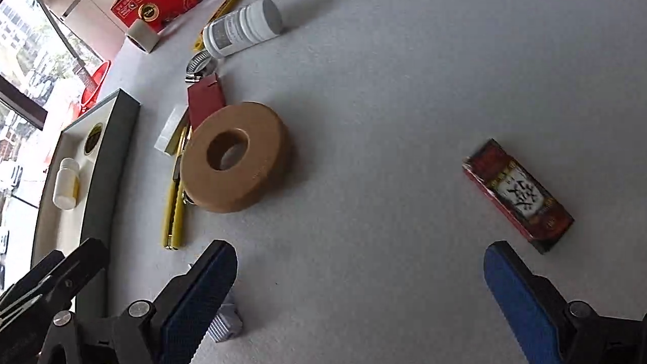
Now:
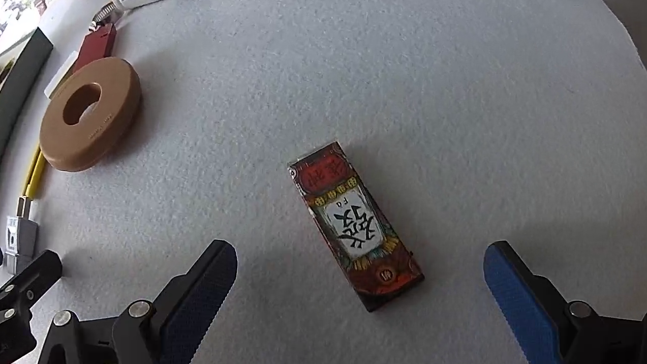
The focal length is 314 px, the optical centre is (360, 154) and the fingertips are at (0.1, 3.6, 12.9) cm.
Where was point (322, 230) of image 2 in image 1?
[501, 203]
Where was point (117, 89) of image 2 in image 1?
[265, 129]
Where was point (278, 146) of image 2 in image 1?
[443, 151]
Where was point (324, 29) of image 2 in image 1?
[439, 48]
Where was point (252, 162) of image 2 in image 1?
[425, 168]
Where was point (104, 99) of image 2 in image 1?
[255, 141]
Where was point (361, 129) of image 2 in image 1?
[502, 125]
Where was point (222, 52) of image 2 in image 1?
[353, 81]
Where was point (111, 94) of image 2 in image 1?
[261, 135]
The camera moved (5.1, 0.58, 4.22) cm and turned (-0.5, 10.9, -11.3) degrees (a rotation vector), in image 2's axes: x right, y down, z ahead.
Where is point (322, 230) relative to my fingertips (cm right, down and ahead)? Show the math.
Match in image 1: (501, 203)
Lens distortion: too large to triangulate
Estimated depth ≈ 11.4 cm
Right of the camera = (x − centre x) × depth ÷ focal length = (322 − 360) × 11.4 ÷ 314 = -1.4 cm
Down from the camera = (y − centre y) × depth ÷ focal length = (230 − 154) × 11.4 ÷ 314 = 2.8 cm
From the fingertips = (right, down, depth) − fingertips = (-1.4, 2.8, 11.4) − (0.1, 3.6, 12.9) = (-1.5, -0.8, -1.5) cm
Between the fingers? maybe
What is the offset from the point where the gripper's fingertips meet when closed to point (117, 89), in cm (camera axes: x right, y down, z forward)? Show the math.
Match in image 1: (265, 129)
Lens distortion: too large to triangulate
Estimated depth ≈ 14.4 cm
Right of the camera ≈ -14.6 cm
Down from the camera ≈ -3.9 cm
From the fingertips = (right, down, depth) − fingertips = (-14.6, -3.9, 14.4) − (0.1, 3.6, 12.9) = (-14.7, -7.5, 1.5) cm
Between the fingers? no
